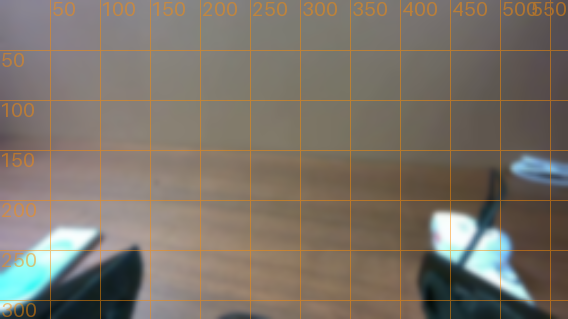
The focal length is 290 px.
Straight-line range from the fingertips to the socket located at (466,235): 29.1 cm.
